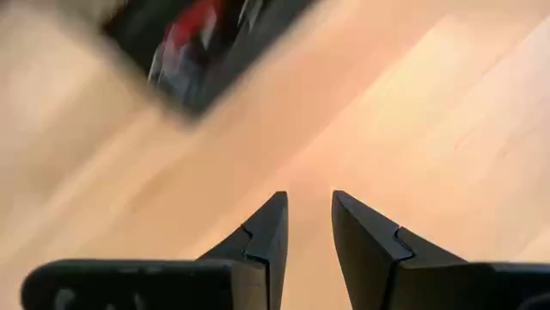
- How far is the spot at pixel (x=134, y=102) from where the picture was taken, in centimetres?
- 19.6 centimetres.
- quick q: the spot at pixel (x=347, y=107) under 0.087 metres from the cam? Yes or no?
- No.
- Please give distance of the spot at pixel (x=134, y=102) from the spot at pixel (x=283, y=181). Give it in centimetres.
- 11.9 centimetres.
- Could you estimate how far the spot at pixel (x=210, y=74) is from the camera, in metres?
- 0.179 metres.
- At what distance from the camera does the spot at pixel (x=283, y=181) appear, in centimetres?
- 18.7 centimetres.
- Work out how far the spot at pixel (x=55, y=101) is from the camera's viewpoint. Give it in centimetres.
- 19.8 centimetres.
